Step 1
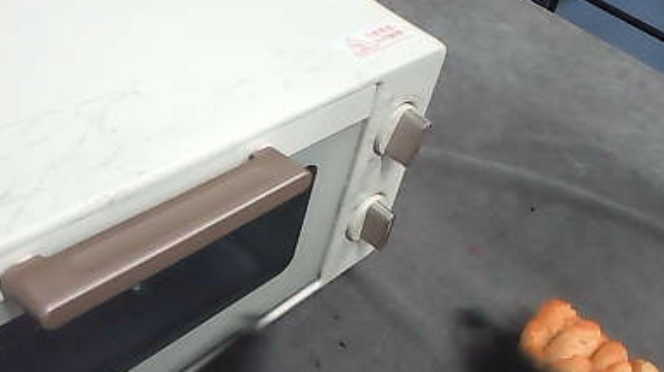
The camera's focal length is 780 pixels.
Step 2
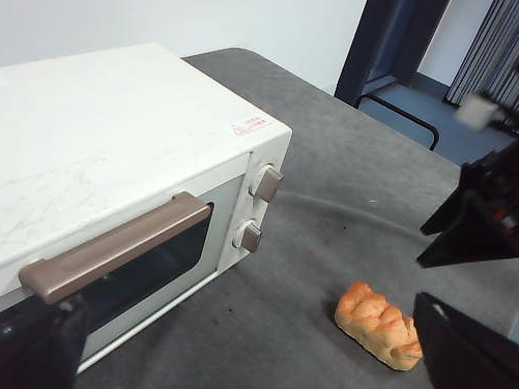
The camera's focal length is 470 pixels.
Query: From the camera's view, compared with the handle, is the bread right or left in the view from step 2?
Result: Right
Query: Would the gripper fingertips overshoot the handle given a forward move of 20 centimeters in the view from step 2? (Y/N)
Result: Y
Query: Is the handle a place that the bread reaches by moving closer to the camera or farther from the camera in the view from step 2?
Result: Closer
